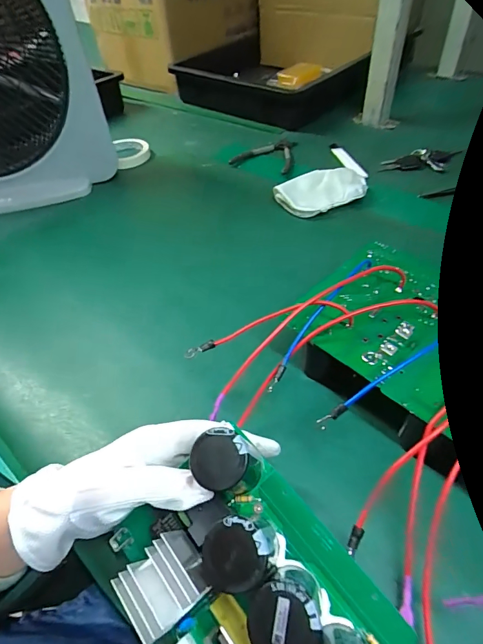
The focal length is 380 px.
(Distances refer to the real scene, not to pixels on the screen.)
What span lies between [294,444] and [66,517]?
0.18 m

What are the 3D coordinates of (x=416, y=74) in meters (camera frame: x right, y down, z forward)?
(0.462, -0.653, 1.009)

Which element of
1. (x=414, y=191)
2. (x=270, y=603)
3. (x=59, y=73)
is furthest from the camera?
(x=414, y=191)

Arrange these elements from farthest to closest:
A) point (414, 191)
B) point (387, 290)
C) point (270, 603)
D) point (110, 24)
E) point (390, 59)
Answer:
point (110, 24), point (390, 59), point (414, 191), point (387, 290), point (270, 603)

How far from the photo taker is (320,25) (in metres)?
0.97

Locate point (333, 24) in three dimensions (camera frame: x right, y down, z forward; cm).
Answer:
(22.7, -73.6, 94.6)

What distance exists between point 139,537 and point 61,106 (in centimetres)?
58.0

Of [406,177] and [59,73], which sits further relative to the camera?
[406,177]

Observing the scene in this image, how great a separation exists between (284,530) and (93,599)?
0.31 metres

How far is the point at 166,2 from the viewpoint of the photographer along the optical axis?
32.80 inches

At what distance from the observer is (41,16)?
50.5 cm

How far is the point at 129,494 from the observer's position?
228 mm

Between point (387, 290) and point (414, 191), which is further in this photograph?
point (414, 191)

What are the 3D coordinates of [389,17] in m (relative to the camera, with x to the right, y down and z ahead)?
(0.241, -0.496, 0.623)

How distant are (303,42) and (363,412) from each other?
112.7 centimetres

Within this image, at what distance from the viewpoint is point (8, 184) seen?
2.010ft

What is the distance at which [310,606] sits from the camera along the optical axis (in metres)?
0.18

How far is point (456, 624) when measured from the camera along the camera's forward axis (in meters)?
0.24

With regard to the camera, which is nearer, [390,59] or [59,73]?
[59,73]

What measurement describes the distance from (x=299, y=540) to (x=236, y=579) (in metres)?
0.06

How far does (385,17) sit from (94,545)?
0.82 metres

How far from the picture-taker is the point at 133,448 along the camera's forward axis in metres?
0.26

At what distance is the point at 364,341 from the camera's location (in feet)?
1.07
